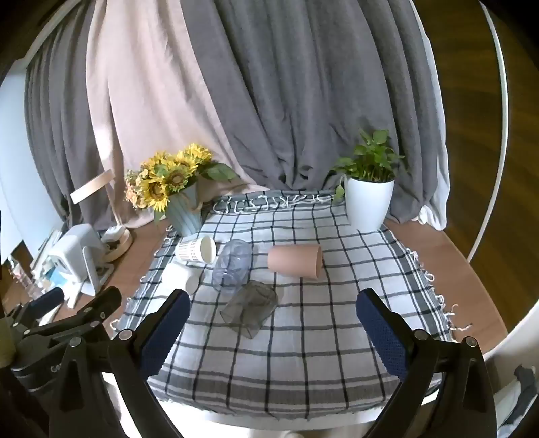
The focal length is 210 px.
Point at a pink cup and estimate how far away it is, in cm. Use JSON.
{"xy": [295, 261], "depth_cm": 40.9}
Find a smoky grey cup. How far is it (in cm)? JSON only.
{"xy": [250, 309], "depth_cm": 38.4}
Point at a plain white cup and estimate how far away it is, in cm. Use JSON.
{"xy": [180, 277], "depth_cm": 40.2}
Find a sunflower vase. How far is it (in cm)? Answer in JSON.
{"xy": [185, 211], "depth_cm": 57.9}
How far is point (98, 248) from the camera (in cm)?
45.9
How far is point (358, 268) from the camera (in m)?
0.433
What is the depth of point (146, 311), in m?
0.394
